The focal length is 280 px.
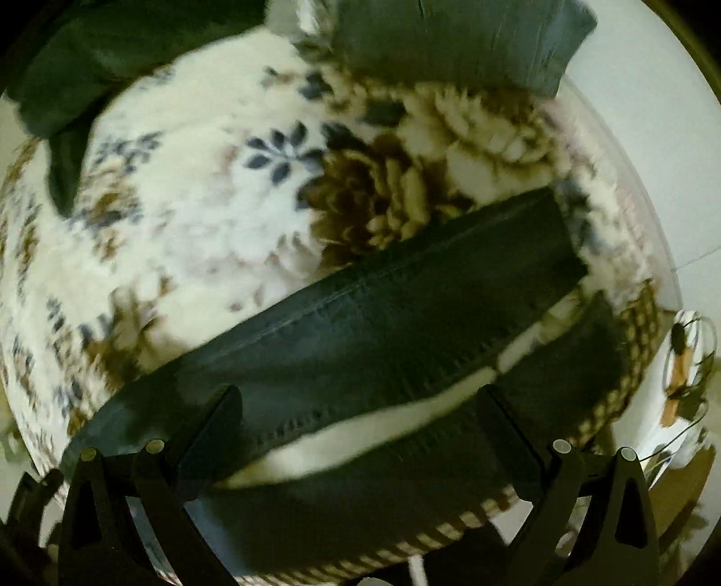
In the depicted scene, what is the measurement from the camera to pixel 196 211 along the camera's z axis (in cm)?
28.8

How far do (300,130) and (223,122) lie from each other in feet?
0.398

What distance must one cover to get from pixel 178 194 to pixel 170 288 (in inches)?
4.92

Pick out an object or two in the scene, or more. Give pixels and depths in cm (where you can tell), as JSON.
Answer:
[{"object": "grey folded cloth", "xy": [464, 40]}, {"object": "bedspread", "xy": [189, 216], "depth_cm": 28.8}]

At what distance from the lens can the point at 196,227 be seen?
0.948 ft

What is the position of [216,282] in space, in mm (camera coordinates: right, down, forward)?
(-162, -28, 287)

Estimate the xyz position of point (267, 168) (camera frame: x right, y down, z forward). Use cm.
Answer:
(-10.5, -16.0, 28.0)

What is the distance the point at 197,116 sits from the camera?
0.277 m

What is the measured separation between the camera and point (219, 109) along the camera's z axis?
277 millimetres

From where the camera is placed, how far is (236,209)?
287 millimetres

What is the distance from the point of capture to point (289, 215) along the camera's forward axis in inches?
10.91

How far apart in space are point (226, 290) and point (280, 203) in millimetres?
113

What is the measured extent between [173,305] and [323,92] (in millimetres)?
323

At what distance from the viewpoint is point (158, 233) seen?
0.289m

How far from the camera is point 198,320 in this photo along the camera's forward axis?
0.926ft
